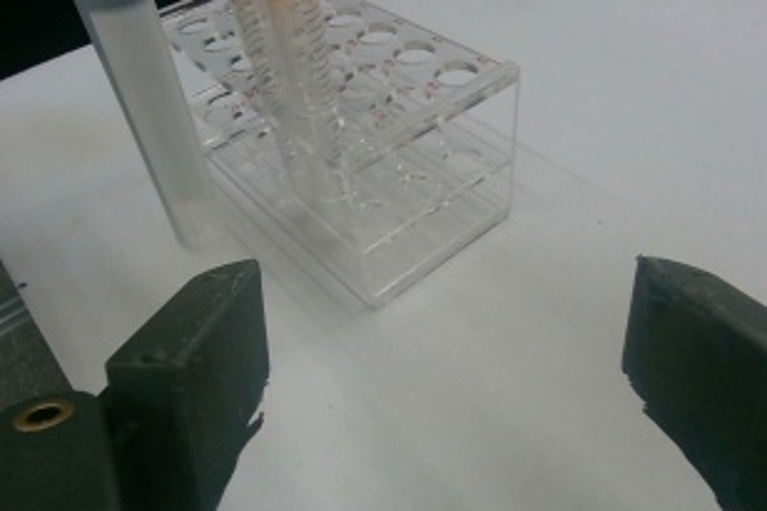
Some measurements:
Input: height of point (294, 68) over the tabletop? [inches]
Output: about 3.5 in
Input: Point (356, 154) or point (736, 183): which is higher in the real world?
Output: point (356, 154)
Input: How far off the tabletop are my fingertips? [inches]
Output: about 3.3 in
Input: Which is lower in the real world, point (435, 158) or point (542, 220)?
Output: point (542, 220)
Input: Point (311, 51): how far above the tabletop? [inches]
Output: about 3.7 in
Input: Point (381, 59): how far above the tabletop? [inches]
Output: about 2.7 in
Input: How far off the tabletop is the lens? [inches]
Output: about 7.0 in
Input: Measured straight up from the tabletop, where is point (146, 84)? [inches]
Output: about 3.1 in
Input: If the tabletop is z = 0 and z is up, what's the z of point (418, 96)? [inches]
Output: about 2.7 in
